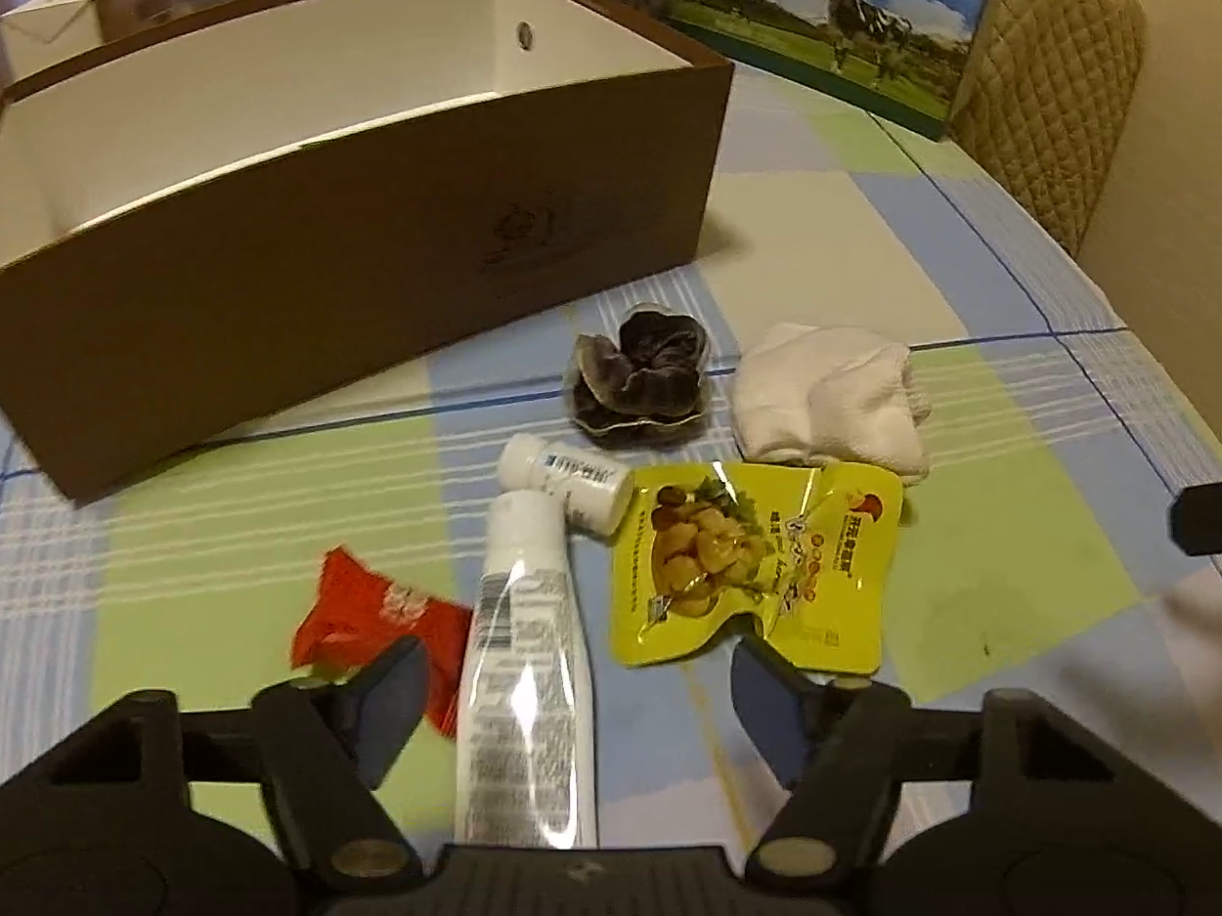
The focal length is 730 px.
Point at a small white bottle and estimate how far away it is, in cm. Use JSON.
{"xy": [571, 484], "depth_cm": 26.0}
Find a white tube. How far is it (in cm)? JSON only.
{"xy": [522, 635], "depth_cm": 22.7}
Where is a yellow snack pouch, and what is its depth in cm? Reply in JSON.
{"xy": [742, 567], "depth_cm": 24.6}
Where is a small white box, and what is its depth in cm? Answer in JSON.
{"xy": [136, 0], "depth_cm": 37.3}
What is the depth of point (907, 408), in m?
0.259
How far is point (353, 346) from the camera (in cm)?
29.5
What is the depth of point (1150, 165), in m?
0.690
